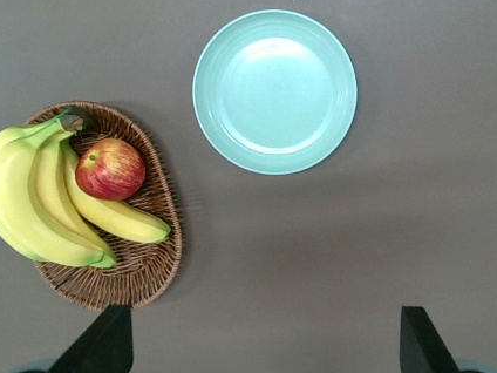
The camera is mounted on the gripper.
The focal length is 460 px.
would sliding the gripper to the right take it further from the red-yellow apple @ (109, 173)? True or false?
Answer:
True.
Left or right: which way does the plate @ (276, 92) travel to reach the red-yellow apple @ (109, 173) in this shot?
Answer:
Left.
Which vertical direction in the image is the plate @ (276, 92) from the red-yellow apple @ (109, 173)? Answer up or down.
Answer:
Up.
